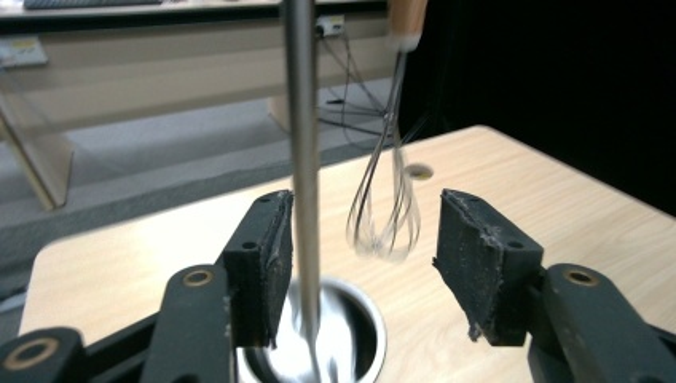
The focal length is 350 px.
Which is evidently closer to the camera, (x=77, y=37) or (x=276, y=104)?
(x=77, y=37)

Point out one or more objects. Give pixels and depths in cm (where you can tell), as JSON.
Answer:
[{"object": "pole", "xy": [300, 144], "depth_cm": 21.3}, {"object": "blurred whisk", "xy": [386, 216]}]

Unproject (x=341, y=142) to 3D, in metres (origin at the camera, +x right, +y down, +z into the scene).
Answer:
(0.023, -0.293, 2.072)

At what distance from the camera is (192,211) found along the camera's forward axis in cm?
49.4

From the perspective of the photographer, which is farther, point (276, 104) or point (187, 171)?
point (276, 104)

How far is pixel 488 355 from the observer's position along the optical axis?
331mm

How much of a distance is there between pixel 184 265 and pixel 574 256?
0.488 metres

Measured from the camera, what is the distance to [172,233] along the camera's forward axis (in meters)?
0.457

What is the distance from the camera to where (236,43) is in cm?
153.3

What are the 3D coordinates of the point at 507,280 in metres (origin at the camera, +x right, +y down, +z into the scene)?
(0.035, 0.018, 0.071)

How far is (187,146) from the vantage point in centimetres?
201.5

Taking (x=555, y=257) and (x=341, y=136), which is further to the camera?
(x=341, y=136)

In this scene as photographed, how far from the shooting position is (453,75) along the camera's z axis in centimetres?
150.5

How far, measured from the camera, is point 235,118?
234.3 centimetres

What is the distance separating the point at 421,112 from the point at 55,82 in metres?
1.504

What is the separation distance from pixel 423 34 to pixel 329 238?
4.089 feet

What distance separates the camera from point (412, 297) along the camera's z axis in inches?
15.09

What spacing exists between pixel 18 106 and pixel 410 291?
1597 millimetres
